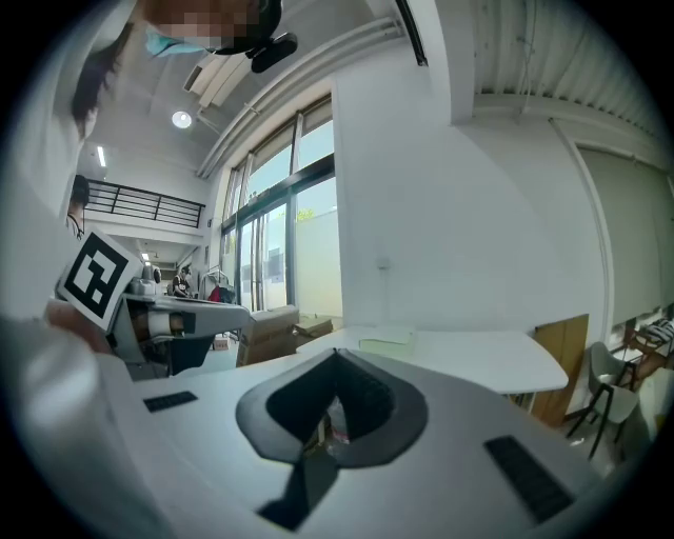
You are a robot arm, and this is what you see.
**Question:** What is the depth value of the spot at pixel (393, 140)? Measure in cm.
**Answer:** The spot at pixel (393, 140) sits about 118.8 cm away.

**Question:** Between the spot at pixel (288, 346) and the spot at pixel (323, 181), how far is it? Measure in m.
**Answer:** approx 2.024 m

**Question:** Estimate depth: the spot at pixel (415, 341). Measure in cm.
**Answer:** Close to 78.0 cm.

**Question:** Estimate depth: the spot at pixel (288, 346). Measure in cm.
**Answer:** The spot at pixel (288, 346) sits about 121.9 cm away.

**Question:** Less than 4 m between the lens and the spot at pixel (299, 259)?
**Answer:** Yep.

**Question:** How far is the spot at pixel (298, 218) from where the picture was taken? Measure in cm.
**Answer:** Approximately 218.1 cm.

